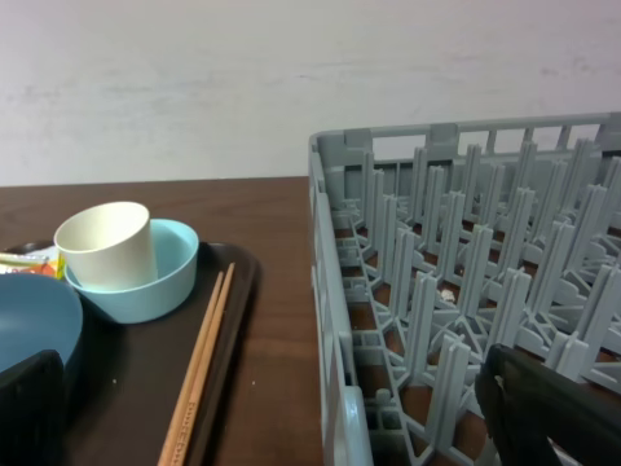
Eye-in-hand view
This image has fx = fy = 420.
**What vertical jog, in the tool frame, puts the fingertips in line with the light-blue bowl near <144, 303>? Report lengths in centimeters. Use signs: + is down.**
12.8

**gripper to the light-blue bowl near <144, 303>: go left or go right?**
left

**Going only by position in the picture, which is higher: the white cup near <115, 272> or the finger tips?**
the white cup near <115, 272>

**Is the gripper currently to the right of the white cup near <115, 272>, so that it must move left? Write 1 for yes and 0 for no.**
1

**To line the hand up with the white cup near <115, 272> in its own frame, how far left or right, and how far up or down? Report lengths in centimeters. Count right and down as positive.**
-11.9, 9.6

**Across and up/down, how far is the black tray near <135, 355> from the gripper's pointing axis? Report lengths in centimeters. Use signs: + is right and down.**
-10.5, 15.8

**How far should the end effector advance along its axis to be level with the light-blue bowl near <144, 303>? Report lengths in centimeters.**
21.9

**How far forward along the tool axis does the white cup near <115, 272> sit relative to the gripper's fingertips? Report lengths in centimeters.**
21.5

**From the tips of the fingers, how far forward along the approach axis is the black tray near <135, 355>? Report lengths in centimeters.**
19.0

